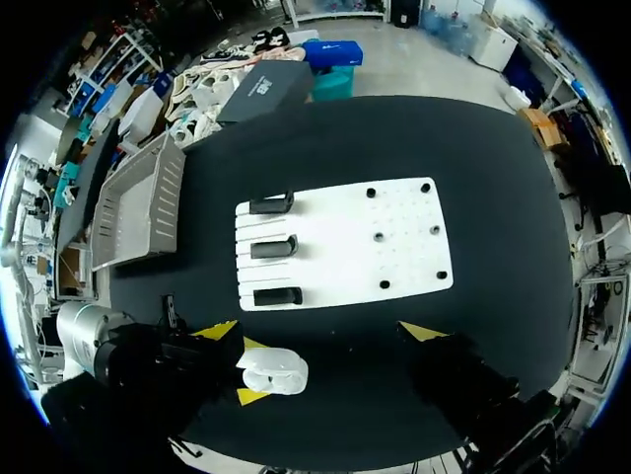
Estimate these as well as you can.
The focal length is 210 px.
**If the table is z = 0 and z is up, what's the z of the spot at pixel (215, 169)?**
0.000 meters

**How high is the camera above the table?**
0.275 meters

